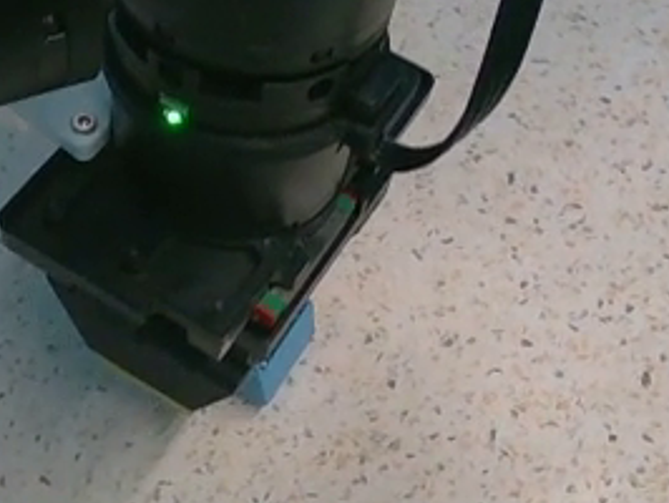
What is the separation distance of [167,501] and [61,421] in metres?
0.047

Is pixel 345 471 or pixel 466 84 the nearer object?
pixel 345 471

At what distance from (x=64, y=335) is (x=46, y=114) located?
0.128 m

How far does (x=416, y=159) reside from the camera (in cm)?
24.8

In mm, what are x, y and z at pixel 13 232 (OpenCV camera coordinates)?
(-73, -4, 218)

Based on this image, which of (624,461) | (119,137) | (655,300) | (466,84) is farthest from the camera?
(466,84)

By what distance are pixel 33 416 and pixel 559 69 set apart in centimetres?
22.8

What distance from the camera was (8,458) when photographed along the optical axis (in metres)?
0.310

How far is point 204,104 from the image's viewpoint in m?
0.190

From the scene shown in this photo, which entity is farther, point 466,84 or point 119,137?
point 466,84

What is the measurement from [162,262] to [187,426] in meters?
0.106

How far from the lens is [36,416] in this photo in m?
0.318

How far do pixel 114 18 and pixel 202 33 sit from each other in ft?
0.086

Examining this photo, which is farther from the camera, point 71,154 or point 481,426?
point 481,426

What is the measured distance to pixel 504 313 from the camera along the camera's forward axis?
32.5 cm

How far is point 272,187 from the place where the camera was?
8.32 inches

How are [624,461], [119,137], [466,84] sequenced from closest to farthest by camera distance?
[119,137] < [624,461] < [466,84]

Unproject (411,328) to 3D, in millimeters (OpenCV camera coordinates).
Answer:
(25, 26, 324)

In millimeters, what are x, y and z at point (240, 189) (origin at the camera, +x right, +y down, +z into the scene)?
(-20, -13, 210)

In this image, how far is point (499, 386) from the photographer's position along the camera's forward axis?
31.1 cm

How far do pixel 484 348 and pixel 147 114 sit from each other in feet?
0.520

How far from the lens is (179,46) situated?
0.180m

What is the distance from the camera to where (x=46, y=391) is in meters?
0.322
